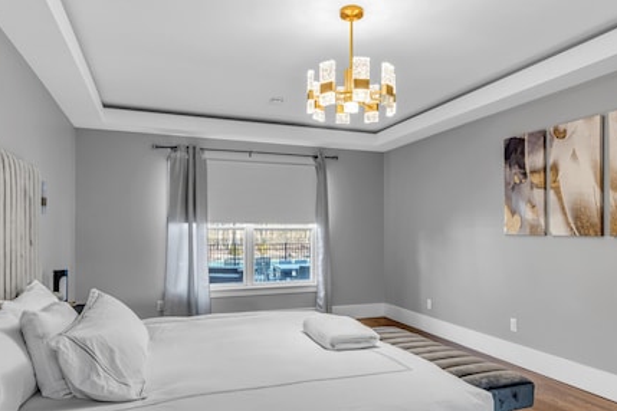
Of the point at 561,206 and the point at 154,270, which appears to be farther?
the point at 154,270

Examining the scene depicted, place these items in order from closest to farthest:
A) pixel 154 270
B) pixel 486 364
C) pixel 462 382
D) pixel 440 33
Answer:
pixel 462 382
pixel 486 364
pixel 440 33
pixel 154 270

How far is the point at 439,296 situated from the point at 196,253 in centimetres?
306

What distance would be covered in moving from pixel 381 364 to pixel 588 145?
2.64m

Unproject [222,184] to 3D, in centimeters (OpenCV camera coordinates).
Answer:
(-111, -26, 567)

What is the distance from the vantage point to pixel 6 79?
277 centimetres

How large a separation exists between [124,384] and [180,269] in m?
3.67

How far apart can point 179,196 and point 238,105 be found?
4.54 ft

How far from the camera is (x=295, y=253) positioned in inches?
241

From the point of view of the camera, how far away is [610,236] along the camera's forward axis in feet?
11.0

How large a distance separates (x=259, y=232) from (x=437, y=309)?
100 inches

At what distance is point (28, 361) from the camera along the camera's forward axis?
1741 millimetres

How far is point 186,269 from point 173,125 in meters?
1.73

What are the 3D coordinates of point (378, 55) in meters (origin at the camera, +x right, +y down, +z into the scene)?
(0.56, -1.19, 3.55)

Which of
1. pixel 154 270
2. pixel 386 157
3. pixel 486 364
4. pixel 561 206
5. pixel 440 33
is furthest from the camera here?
pixel 386 157

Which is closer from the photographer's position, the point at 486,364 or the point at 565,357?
the point at 486,364

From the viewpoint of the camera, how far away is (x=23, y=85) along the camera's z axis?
313 cm

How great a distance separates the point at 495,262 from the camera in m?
4.47

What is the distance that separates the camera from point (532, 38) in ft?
10.5

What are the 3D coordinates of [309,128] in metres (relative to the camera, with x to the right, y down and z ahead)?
(0.02, -0.99, 5.74)

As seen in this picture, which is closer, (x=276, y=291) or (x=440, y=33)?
(x=440, y=33)

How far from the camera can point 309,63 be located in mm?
3759

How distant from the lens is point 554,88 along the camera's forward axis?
3701mm
